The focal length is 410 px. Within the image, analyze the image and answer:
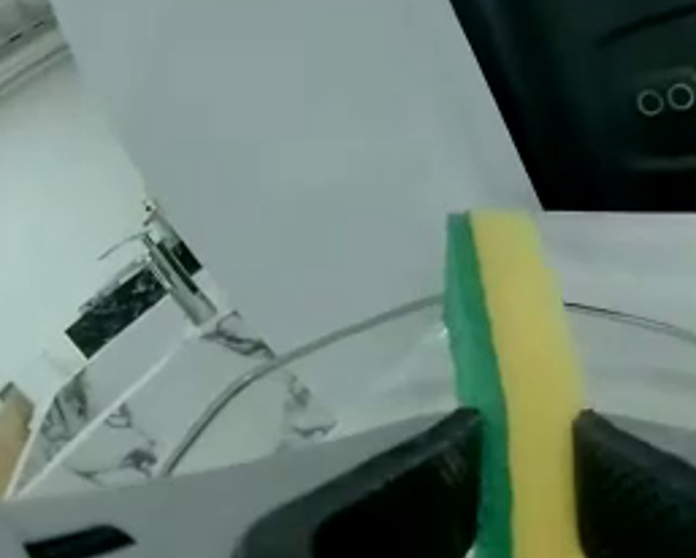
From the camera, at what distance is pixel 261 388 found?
57.1 cm

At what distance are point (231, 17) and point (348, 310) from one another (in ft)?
0.611

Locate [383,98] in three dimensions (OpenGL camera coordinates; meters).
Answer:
(0.018, 0.118, -0.258)

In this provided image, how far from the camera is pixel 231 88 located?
22.6 cm

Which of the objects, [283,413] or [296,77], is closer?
[296,77]

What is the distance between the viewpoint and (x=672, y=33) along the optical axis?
18.3cm

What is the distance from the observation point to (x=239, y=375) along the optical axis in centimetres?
56.0

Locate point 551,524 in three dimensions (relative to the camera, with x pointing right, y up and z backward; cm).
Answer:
(4.9, -6.9, -9.6)

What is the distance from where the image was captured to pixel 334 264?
26.3 centimetres

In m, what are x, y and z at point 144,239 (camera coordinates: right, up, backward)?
(-0.342, 0.057, -0.716)

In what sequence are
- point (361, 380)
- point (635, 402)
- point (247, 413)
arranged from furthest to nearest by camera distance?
point (247, 413)
point (361, 380)
point (635, 402)

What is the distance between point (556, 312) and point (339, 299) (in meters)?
0.174

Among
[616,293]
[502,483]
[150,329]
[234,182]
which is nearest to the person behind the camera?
[502,483]

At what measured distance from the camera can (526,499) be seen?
3.87 inches

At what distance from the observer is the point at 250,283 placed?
24.7cm

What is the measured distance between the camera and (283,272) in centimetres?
25.3

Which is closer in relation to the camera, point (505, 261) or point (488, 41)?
point (505, 261)

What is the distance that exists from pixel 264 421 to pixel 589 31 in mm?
585

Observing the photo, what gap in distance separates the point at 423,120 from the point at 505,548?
9.99 inches

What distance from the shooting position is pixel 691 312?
0.485 feet

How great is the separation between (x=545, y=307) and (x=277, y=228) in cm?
17.4

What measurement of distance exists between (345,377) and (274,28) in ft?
0.711
